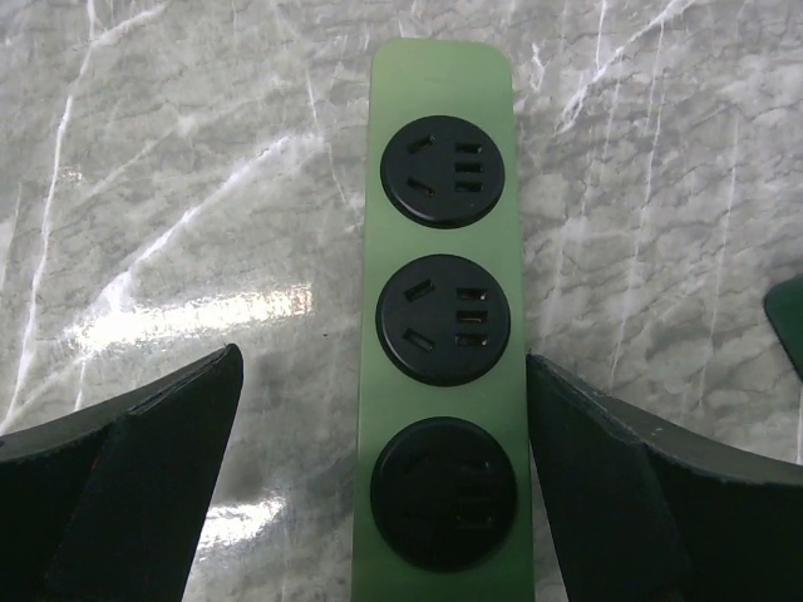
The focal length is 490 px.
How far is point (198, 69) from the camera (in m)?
0.179
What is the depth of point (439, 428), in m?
0.124
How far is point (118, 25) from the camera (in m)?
0.178
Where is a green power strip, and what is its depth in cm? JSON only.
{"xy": [422, 78], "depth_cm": 15.3}
